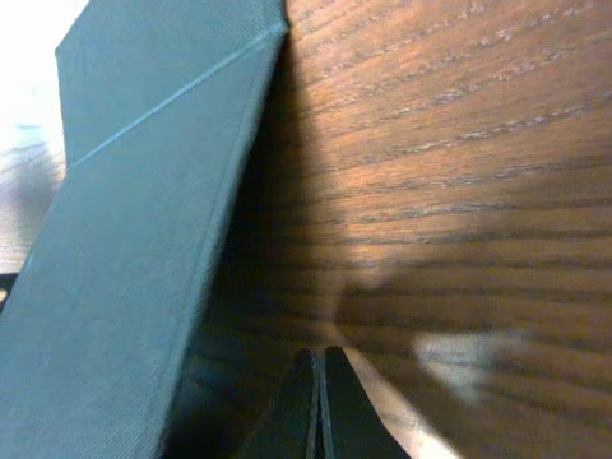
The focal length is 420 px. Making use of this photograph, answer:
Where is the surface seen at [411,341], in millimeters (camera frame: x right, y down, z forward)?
(24, 25, 92)

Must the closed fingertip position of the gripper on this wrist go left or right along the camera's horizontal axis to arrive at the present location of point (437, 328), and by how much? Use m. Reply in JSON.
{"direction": "right", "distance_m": 0.027}

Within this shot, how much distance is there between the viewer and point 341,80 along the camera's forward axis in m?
0.102

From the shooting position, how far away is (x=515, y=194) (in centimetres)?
7.5

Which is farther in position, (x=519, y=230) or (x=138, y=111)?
(x=138, y=111)

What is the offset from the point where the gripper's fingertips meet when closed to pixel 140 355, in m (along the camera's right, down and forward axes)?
(-0.040, -0.005, 0.001)

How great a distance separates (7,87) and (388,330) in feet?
1.378

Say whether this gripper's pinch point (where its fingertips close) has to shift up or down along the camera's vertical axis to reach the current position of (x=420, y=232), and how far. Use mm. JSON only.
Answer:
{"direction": "up", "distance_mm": 34}

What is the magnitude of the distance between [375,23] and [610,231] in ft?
0.211

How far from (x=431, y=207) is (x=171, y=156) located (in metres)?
0.088

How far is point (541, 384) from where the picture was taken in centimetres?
7.3

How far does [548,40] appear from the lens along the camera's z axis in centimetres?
6.9

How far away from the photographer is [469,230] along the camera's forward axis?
81mm

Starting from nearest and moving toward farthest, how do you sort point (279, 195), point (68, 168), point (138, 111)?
point (279, 195)
point (138, 111)
point (68, 168)

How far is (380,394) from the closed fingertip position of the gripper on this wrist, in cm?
1.8

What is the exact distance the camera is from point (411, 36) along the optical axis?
87mm

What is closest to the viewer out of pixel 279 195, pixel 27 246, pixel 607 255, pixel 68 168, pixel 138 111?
pixel 607 255

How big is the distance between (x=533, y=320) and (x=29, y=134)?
0.366m

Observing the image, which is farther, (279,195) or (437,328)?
(279,195)

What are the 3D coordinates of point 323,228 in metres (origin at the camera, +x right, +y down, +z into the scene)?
(0.005, 0.000, 0.109)

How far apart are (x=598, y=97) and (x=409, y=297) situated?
0.168 ft

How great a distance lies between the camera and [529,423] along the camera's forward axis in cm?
7.5

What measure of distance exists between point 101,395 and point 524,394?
95 mm

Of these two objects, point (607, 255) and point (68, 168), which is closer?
point (607, 255)

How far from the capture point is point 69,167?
253 mm

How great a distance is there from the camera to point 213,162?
110mm

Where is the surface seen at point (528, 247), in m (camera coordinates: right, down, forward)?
(0.040, 0.003, 0.074)
